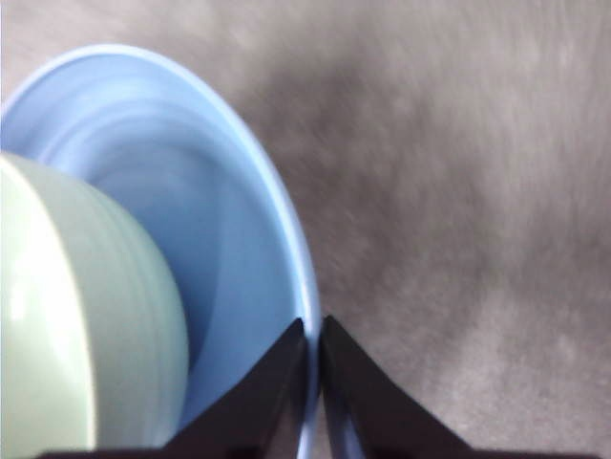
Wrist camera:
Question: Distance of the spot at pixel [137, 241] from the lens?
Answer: approximately 14 cm

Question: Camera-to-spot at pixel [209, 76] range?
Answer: approximately 29 cm

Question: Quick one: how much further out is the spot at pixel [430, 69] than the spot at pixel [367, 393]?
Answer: approximately 13 cm

